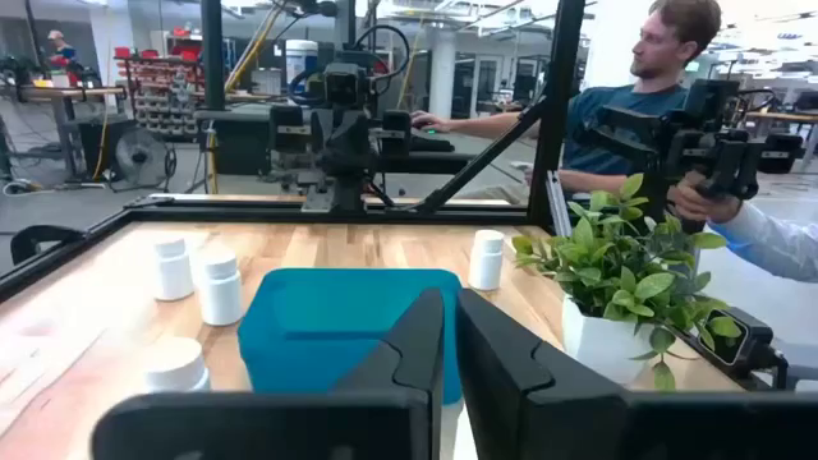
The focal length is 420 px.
Which direction, right or left, would the bottle seen at <487, 249> need to go to end up on the other side of the white cap seen at <174, 359> as seen by the camera? Answer: left
If the bottle seen at <487, 249> drifted to the left in the image and the white cap seen at <174, 359> didn't move, would the two get closer horizontally? Answer: yes
Suppose the white cap seen at <174, 359> and the bottle seen at <487, 249> traded spots. Would the white cap seen at <174, 359> then be farther from the camera than the bottle seen at <487, 249>? Answer: yes
